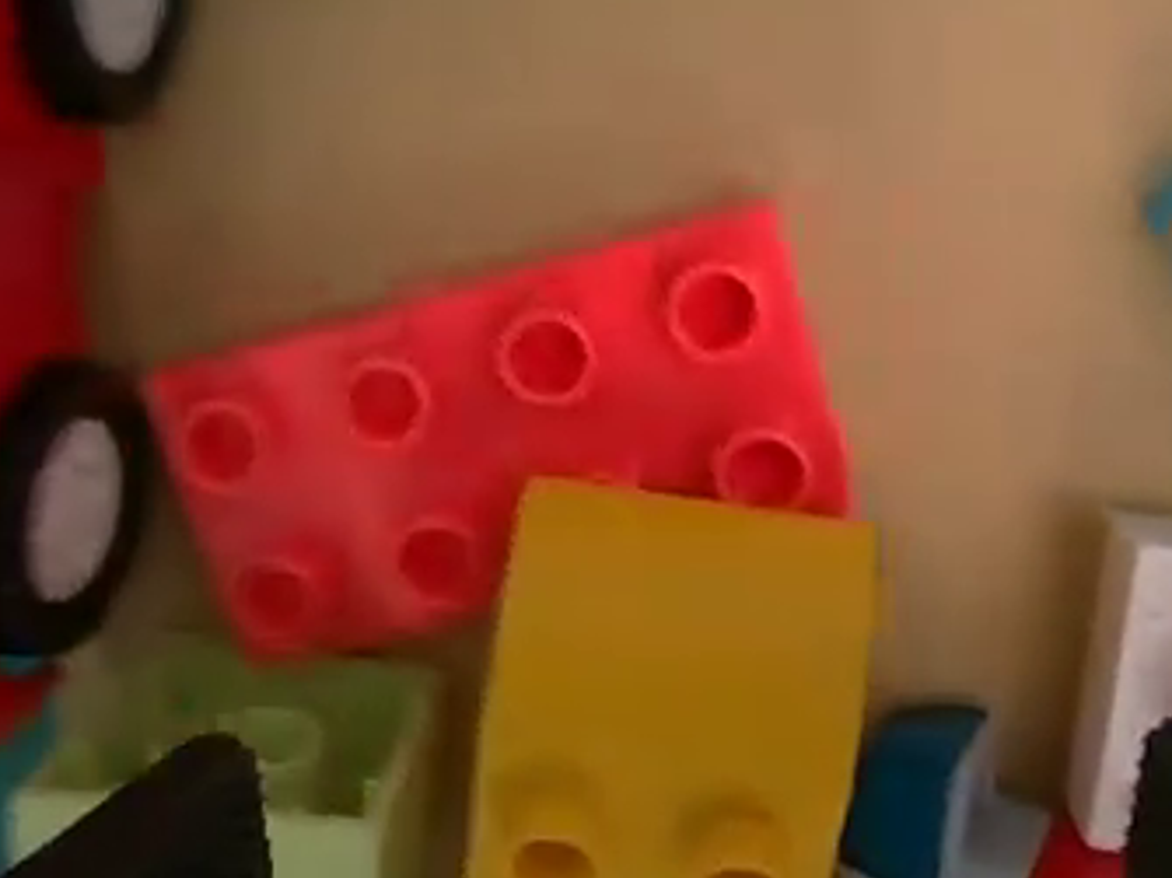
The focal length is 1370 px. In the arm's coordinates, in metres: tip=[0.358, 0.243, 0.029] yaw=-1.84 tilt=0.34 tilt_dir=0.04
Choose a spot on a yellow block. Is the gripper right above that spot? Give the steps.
Yellow block: at (673, 722)
Going straight down, the gripper lands at: (725, 689)
Error right in the image ≈ -0.004 m
Error up in the image ≈ -0.003 m
Image right, in the arm's axes = (cos(yaw), sin(yaw)) = (cos(-1.84), sin(-1.84)) = (-0.266, -0.964)
Image up, in the arm's axes = (-sin(yaw), cos(yaw)) = (0.964, -0.266)
Move = error right × image right + error up × image up = -0.004 × (-0.266, -0.964) + (-0.003) × (0.964, -0.266) = (-0.002, 0.005) m
Target = tip + move = (0.358, 0.243) + (-0.002, 0.005) = (0.356, 0.248) m
Length of the move = √((-0.002)² + 0.005²) = 0.005 m
Lined up (within 0.02 m)? 0.005 < 0.02, so yes
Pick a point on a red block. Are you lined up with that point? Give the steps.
Red block: at (509, 407)
Going straight down, the gripper lands at: (725, 689)
Error right in the image ≈ -0.022 m
Error up in the image ≈ 0.021 m
Image right, in the arm's axes = (cos(yaw), sin(yaw)) = (cos(-1.84), sin(-1.84)) = (-0.266, -0.964)
Image up, in the arm's axes = (-sin(yaw), cos(yaw)) = (0.964, -0.266)
Move = error right × image right + error up × image up = -0.022 × (-0.266, -0.964) + 0.021 × (0.964, -0.266) = (0.026, 0.016) m
Target = tip + move = (0.358, 0.243) + (0.026, 0.016) = (0.384, 0.259) m
Length of the move = √(0.026² + 0.016²) = 0.031 m
Lined up (within 0.02 m)? 0.031 ≥ 0.02, so no
